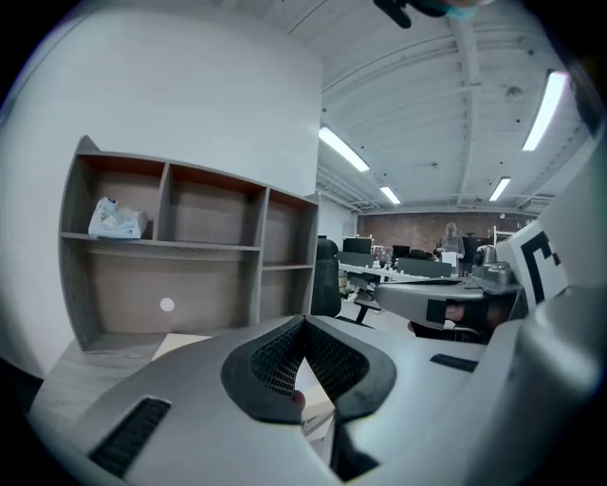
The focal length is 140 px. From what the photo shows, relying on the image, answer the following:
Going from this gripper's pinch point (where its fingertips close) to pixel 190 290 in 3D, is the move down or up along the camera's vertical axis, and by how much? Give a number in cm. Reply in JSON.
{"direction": "down", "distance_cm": 11.3}

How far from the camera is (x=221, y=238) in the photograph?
494 mm

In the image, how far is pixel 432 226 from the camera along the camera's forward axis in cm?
355.6

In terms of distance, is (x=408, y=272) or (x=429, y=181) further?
(x=429, y=181)

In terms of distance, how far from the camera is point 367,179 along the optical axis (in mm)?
3160

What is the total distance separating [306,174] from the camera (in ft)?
2.41

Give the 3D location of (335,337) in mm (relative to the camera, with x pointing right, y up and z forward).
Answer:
(19, -51, 70)

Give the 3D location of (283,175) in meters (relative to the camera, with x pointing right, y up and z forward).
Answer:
(-0.089, 0.332, 0.639)

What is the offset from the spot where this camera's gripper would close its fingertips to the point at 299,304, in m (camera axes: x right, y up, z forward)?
(-0.020, -0.242, 0.569)

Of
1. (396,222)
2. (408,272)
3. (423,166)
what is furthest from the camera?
(396,222)

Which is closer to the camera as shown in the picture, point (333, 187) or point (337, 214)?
point (333, 187)

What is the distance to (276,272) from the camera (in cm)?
65.9

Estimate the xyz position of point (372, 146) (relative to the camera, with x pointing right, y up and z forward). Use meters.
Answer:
(1.236, 1.723, 2.078)

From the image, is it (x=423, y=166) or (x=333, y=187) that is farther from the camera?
(x=333, y=187)

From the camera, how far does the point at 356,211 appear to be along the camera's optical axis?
188.81 inches

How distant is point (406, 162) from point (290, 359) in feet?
11.40

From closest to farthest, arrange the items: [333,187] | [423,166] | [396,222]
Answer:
[423,166], [333,187], [396,222]

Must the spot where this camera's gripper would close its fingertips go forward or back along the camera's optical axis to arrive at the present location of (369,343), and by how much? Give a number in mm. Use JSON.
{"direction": "back", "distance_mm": 51}

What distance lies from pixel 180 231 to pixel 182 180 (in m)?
0.17

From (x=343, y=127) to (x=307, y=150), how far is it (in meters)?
1.73

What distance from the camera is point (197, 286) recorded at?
44.5 cm

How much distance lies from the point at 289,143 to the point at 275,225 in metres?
0.44

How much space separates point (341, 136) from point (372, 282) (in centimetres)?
286.5

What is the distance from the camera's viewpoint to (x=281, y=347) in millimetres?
74

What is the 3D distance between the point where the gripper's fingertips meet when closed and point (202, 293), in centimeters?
52.8

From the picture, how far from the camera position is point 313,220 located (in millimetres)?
642

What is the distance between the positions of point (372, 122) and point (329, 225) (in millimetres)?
2955
